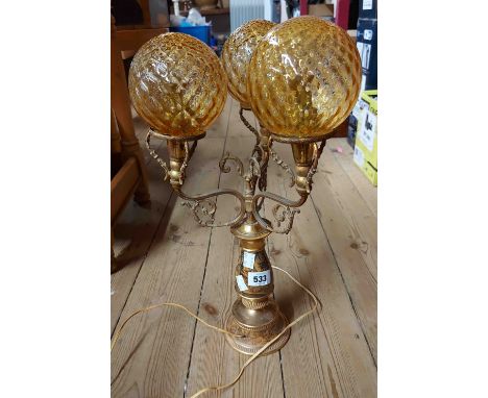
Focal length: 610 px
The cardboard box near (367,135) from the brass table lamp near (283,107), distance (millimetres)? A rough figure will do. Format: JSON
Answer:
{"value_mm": 1012}
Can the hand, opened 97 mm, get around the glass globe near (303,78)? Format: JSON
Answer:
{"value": false}
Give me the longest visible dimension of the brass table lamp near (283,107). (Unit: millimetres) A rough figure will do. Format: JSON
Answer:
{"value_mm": 469}
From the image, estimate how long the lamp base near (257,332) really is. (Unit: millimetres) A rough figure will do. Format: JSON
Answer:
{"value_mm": 114}
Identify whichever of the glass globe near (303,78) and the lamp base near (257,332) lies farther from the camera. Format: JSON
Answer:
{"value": "lamp base"}
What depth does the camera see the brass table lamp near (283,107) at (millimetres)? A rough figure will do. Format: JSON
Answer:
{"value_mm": 829}
